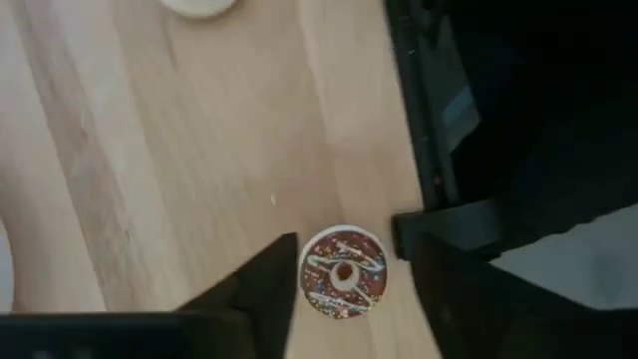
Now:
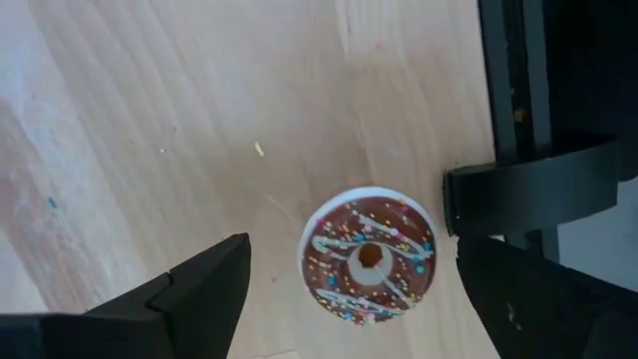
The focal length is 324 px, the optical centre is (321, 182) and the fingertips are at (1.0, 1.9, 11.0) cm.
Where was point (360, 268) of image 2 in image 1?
[338, 280]
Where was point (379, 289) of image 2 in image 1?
[350, 292]
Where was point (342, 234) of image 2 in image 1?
[326, 254]
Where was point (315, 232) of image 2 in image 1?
[309, 253]
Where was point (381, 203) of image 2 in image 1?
[350, 235]
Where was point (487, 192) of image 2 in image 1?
[419, 229]
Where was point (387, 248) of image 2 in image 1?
[355, 265]
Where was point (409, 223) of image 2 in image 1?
[368, 247]
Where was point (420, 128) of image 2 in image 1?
[375, 187]
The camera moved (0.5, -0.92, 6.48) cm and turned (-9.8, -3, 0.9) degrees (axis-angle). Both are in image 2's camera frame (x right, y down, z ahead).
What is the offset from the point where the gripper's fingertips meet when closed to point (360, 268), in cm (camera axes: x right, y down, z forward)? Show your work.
Same point in image 1: (338, 280)
Lens distortion: small
Corrected for the turn = (338, 280) rotated by (9.8, 3, -0.9) degrees = (355, 222)
Parallax in y = 222 - 268 = -46 px
Pixels from centre = 222 - 182 = 40 px
Depth = (focal length * move down - pixels from centre * move ahead) / parallax = (324 * (-0.92) - 40 * 6.48) / (-46) = (-298.08 - 259.2) / (-46) = -557.28 / (-46) = 12.1 cm
Right of the camera = (x - centre x) * depth / focal length = (360 - 321) * 12.1 / 324 = 1.5 cm
Down from the camera = (y - centre y) * depth / focal length = (268 - 182) * 12.1 / 324 = 3.2 cm
Offset = (right, down, depth) - fingertips = (1.5, 3.2, 12.1) - (1.0, 1.9, 11.0) = (0.5, 1.3, 1.1) cm
If I closed now, would that point be between the fingertips? maybe
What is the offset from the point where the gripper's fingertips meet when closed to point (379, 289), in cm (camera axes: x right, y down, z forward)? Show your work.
Same point in image 1: (350, 292)
Lens distortion: small
Corrected for the turn = (350, 292) rotated by (9.8, 3, -0.9) degrees = (367, 233)
Parallax in y = 233 - 289 = -56 px
Pixels from centre = 233 - 182 = 51 px
Depth = (focal length * move down - pixels from centre * move ahead) / parallax = (324 * (-0.92) - 51 * 6.48) / (-56) = (-298.08 - 330.48) / (-56) = -628.56 / (-56) = 11.2 cm
Right of the camera = (x - centre x) * depth / focal length = (379 - 321) * 11.2 / 324 = 2.0 cm
Down from the camera = (y - centre y) * depth / focal length = (289 - 182) * 11.2 / 324 = 3.7 cm
Offset = (right, down, depth) - fingertips = (2.0, 3.7, 11.2) - (1.0, 1.9, 11.0) = (1.0, 1.8, 0.2) cm
If I closed now, would that point be between the fingertips? maybe
